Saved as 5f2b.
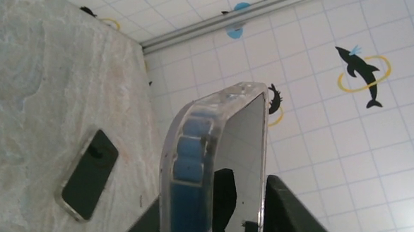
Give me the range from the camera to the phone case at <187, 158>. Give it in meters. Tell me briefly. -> Maybe 0.055m.
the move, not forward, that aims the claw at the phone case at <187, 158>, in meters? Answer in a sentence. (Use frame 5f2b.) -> It needs 0.008m to the left and 0.037m up.
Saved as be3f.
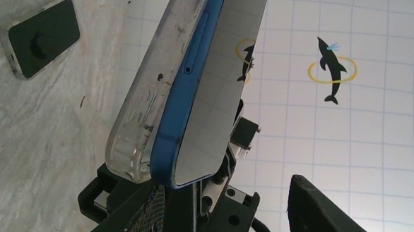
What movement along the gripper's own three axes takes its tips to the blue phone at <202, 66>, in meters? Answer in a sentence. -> Shift 0.007m to the left, 0.043m up and 0.007m forward.
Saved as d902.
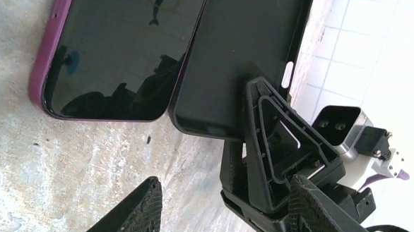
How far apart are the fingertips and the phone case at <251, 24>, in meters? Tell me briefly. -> approx 0.114m
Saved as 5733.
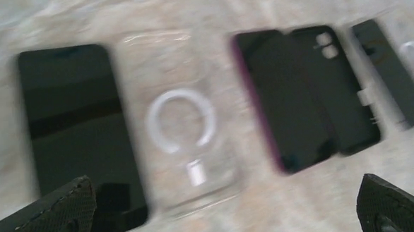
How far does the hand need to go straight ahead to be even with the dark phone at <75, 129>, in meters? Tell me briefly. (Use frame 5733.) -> 0.094m from the fingertips.
